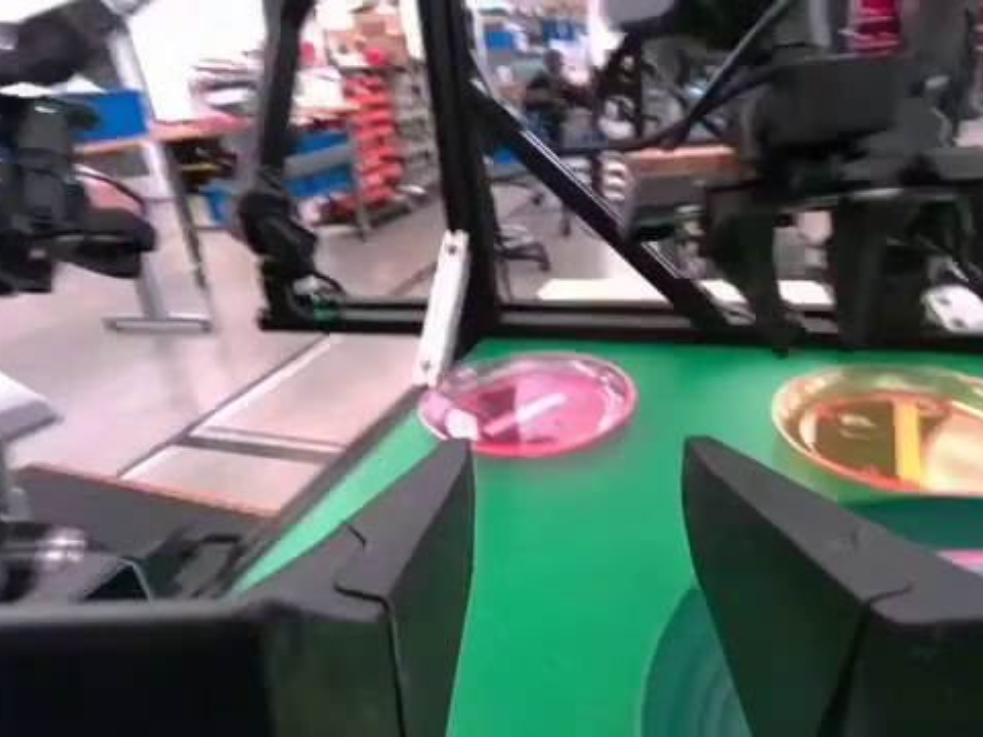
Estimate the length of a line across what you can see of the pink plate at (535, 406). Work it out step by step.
True span ≈ 15.3 cm
Edges: (425, 423), (633, 389)
Apparent span = √((633 − 425)² + (423 − 389)²) = 211 px
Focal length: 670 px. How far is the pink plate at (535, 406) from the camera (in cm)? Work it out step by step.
Depth = focal length × true span / apparent span = 670 × 15.3 / 211 = 48.6 cm
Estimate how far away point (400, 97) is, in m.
4.773
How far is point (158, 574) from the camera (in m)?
0.313
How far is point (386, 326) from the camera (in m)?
0.689
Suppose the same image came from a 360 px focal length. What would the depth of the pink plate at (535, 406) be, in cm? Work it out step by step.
Depth = focal length × true span / apparent span = 360 × 15.3 / 211 = 26.1 cm
